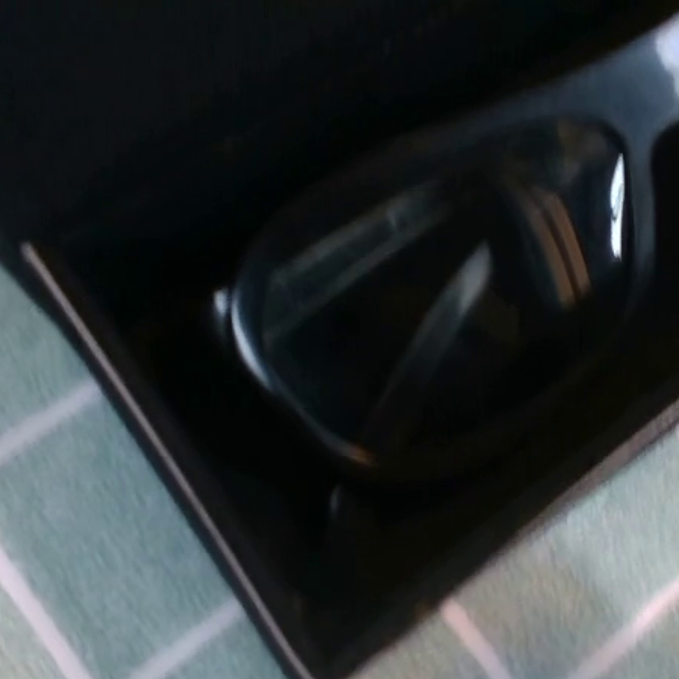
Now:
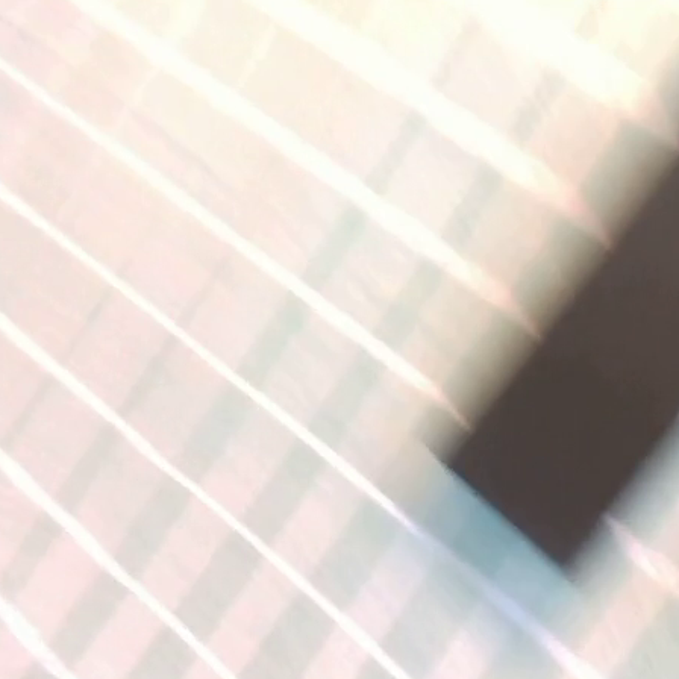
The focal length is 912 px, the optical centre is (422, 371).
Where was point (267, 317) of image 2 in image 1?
out of view
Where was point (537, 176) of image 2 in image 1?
out of view
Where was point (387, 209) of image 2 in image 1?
out of view
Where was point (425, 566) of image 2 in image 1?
out of view
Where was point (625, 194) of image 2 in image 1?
out of view
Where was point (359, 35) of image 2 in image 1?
out of view
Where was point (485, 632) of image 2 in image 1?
out of view
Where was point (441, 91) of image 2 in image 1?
out of view
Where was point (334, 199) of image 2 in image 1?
out of view
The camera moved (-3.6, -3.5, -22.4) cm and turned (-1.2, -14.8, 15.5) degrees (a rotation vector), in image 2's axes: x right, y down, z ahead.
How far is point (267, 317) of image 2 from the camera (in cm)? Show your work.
Match in image 1: out of view, so can't triangulate
Depth by eye ≈ 42.8 cm
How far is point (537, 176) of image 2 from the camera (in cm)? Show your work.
Match in image 1: out of view, so can't triangulate
Depth by eye ≈ 40.0 cm
